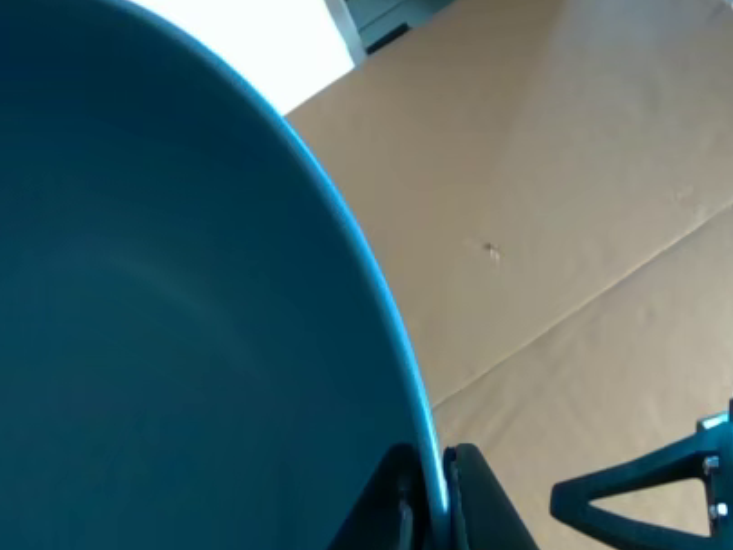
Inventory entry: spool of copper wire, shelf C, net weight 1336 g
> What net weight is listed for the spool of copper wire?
1336 g
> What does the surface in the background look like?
It is a tan, cardboard-like or paper-like surface with a crease or seam running across it.
> what is distance between the plate @ (91, 303) and pixel (603, 82)
A rough figure will do.
68 centimeters
> what depth is the plate @ (91, 303) at
A rough figure will do.
15 centimeters
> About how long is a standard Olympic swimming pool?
50 metres
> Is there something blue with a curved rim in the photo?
Yes, a blue object with a curved rim fills much of the left side.
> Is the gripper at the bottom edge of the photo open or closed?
It is closed on the rim of the blue object, with a dark finger on each side.
